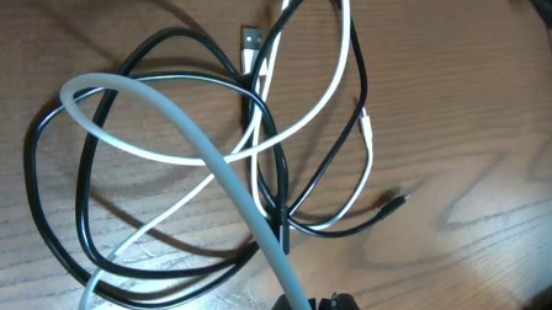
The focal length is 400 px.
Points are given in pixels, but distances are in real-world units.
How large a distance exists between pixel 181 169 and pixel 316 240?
10.7cm

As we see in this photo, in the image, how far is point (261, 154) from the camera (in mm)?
251

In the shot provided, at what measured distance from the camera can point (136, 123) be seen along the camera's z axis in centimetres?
21.7

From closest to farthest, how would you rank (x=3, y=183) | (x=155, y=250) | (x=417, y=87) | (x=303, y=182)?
1. (x=3, y=183)
2. (x=155, y=250)
3. (x=303, y=182)
4. (x=417, y=87)

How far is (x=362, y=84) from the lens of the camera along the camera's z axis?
0.911 feet

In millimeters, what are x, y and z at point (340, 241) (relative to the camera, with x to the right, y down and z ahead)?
(48, 64, 288)

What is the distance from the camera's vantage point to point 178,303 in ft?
0.772

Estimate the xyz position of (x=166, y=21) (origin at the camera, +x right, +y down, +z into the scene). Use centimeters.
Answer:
(-5.6, -6.9, 21.8)

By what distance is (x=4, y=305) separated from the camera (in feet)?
0.652

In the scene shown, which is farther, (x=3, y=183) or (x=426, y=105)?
(x=426, y=105)

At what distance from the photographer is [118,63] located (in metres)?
0.210

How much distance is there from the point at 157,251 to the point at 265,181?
7.5cm

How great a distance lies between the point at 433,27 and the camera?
30.6 cm

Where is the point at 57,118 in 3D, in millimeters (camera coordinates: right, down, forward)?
(-103, -17, 201)

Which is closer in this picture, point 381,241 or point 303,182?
point 303,182

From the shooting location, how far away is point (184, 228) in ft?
0.767

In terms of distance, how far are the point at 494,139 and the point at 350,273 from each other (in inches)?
7.60

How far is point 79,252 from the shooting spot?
211 mm

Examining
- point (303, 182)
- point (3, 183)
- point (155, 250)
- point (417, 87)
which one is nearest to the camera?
point (3, 183)

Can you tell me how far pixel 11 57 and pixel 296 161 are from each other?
0.512 feet

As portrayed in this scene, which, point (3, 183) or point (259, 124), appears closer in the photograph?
point (3, 183)

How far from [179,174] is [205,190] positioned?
0.018 m

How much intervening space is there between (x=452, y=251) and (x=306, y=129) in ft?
0.642
